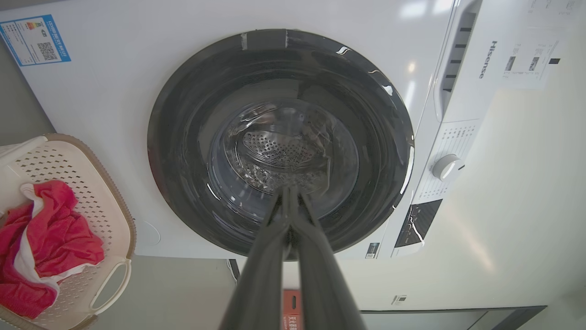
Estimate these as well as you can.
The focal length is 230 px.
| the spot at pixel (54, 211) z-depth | 401 mm |
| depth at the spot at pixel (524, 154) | 504 mm |
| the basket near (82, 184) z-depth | 432 mm |
